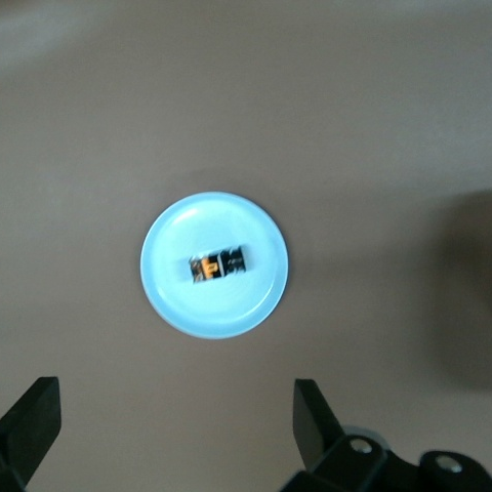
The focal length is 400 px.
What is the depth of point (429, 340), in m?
0.505
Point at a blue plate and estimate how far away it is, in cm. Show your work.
Position in the image: (204, 224)
Edge pixels: (140, 265), (287, 265)
Span in pixels = 287 − 140 = 147 px
Physical span ≈ 18.6 cm
Depth = focal length × physical span / span in pixels = 400 × 18.6 / 147 = 50.6 cm
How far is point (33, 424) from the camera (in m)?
0.127
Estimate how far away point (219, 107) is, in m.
0.491
